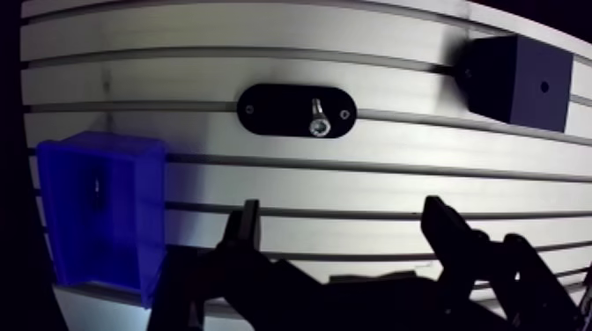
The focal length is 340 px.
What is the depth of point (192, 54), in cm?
29.1
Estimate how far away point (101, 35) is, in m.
0.277
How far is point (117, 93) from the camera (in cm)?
29.4
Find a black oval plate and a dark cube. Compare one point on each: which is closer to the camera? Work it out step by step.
Black oval plate: pixel (263, 110), depth ≈ 28.7 cm
Dark cube: pixel (511, 78), depth ≈ 22.1 cm
Depths: 22.1 < 28.7
Closer to the camera: dark cube
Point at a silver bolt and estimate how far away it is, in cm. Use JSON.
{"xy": [315, 119], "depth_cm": 24.6}
